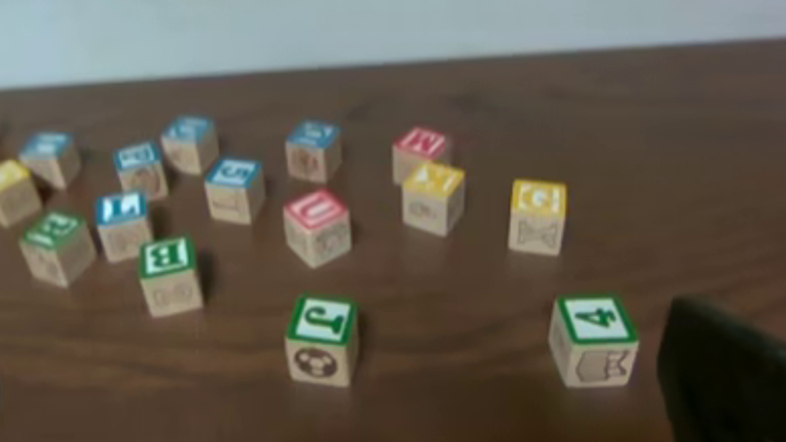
To bring the tool in line with the yellow cube at (539, 199), nudge it right.
Along the tool axis, the yellow cube at (539, 199) sits beyond the tool tip by 0.263 m.
